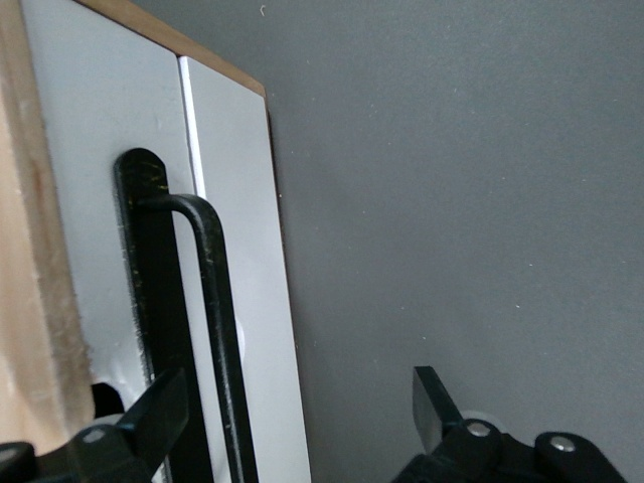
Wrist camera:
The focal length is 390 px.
Q: How far does the drawer handle located at 216,333 lie from the point of view of this shot? Round it.
A: 7 inches
Q: How far does the spot at 254,286 lie from the point of view of this shot? Round it.
A: 10 inches
Q: How far does the spot at 575,57 lie from the point of view of this shot? Round it.
A: 10 inches
Q: How far does the spot at 313,49 lie from the point of view of this shot? Round it.
A: 12 inches
